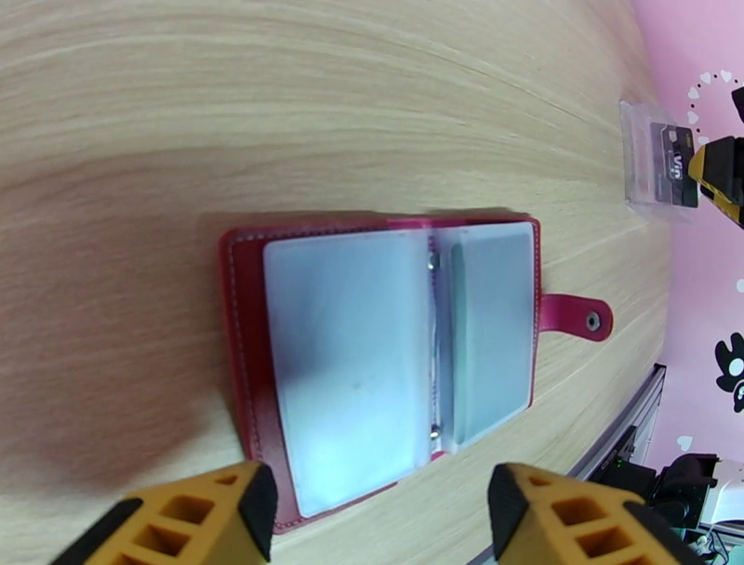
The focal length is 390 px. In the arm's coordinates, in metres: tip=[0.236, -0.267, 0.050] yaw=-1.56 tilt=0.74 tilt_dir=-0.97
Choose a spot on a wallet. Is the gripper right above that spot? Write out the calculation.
Wallet: pixel (383, 334)
Where the gripper would land: (317, 435)
Error right in the image: about 0.024 m
Error up in the image: about 0.031 m
Image right, in the arm's axes = (cos(yaw), sin(yaw)) = (cos(-1.56), sin(-1.56)) = (0.011, -1.000)
Image up, in the arm's axes = (-sin(yaw), cos(yaw)) = (1.000, 0.011)
Move = error right * image right + error up * image up = 0.024 * (0.011, -1.000) + 0.031 * (1.000, 0.011) = (0.031, -0.024) m
Target = tip + move = (0.236, -0.267) + (0.031, -0.024) = (0.267, -0.291) m
Length of the move = sqrt(0.031^2 + (-0.024)^2) = 0.039 m
Lined up (within 0.02 m)? 0.039 >= 0.02, so no
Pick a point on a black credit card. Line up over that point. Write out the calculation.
Black credit card: pixel (672, 148)
Where the gripper would land: (317, 435)
Error right in the image: about 0.359 m
Error up in the image: about 0.174 m
Image right, in the arm's axes = (cos(yaw), sin(yaw)) = (cos(-1.56), sin(-1.56)) = (0.011, -1.000)
Image up, in the arm's axes = (-sin(yaw), cos(yaw)) = (1.000, 0.011)
Move = error right * image right + error up * image up = 0.359 * (0.011, -1.000) + 0.174 * (1.000, 0.011) = (0.178, -0.357) m
Target = tip + move = (0.236, -0.267) + (0.178, -0.357) = (0.414, -0.624) m
Length of the move = sqrt(0.178^2 + (-0.357)^2) = 0.399 m
Lined up to begin with (within 0.02 m)? 0.399 >= 0.02, so no
